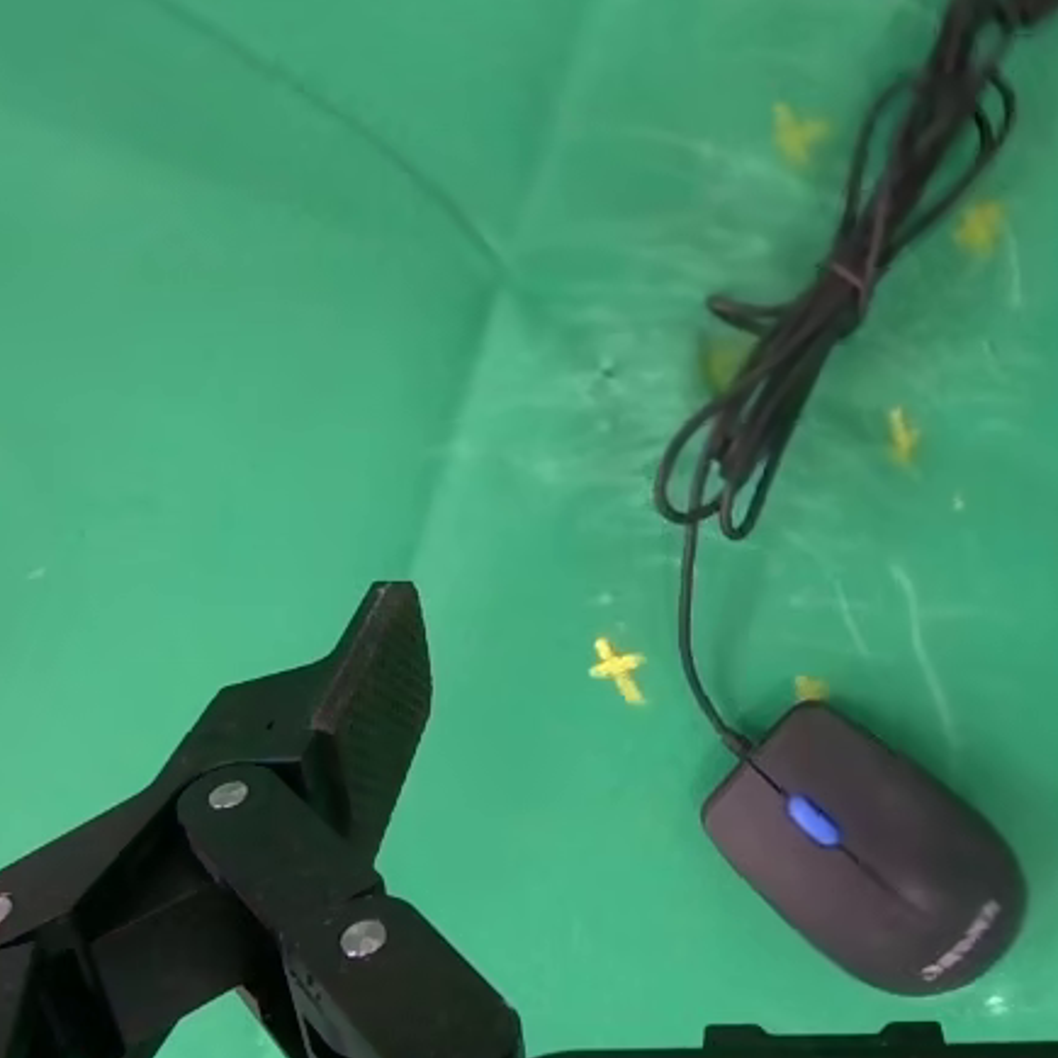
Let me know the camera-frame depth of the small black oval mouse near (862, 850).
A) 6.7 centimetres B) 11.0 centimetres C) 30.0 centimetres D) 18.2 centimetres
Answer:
C
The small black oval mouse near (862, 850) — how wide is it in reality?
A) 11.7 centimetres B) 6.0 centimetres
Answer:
B
